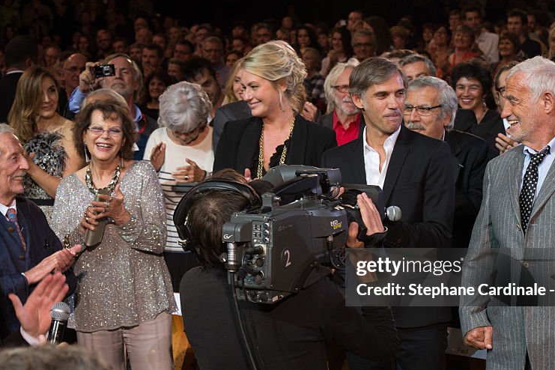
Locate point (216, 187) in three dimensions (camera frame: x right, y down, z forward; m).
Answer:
(-0.17, 0.01, 2.51)

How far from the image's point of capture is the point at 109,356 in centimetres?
404

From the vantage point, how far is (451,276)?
146 inches

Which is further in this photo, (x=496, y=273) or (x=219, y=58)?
(x=219, y=58)

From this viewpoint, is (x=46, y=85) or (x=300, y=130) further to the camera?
(x=46, y=85)

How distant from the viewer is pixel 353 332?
2.57 meters

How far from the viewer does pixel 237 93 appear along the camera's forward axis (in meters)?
4.90

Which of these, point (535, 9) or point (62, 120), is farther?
point (535, 9)

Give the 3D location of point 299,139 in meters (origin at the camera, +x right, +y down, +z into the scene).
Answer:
(0.10, -0.20, 4.06)

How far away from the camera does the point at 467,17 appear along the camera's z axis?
11.2 meters

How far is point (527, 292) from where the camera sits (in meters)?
3.24

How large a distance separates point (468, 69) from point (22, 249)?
3506 millimetres

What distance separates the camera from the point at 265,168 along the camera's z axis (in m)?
4.06

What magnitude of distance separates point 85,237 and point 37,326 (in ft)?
3.69

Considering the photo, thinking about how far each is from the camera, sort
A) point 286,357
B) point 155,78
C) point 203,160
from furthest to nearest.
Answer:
1. point 155,78
2. point 203,160
3. point 286,357

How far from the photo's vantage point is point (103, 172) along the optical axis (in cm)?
417

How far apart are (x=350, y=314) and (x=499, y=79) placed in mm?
3454

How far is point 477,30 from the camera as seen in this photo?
36.6 feet

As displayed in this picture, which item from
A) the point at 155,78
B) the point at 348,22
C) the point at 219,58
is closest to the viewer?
the point at 155,78

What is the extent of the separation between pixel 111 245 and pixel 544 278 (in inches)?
73.6

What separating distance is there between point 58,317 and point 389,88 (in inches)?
60.8

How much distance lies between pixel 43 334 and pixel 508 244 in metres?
1.63

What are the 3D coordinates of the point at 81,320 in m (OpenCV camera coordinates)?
(-0.87, 0.60, 4.04)
